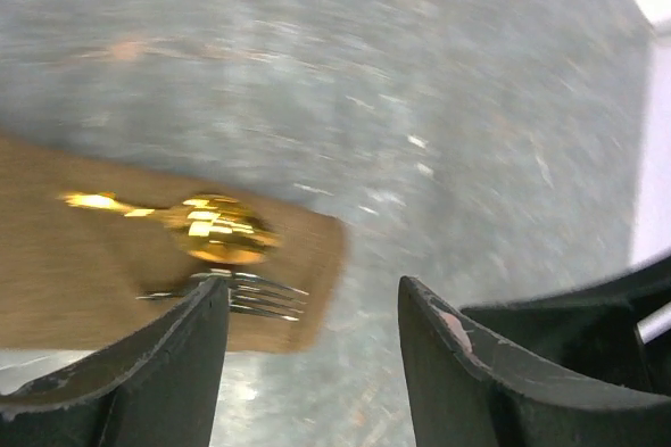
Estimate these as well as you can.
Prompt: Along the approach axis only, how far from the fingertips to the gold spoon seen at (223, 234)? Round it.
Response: 7 cm

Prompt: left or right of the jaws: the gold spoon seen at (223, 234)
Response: Left

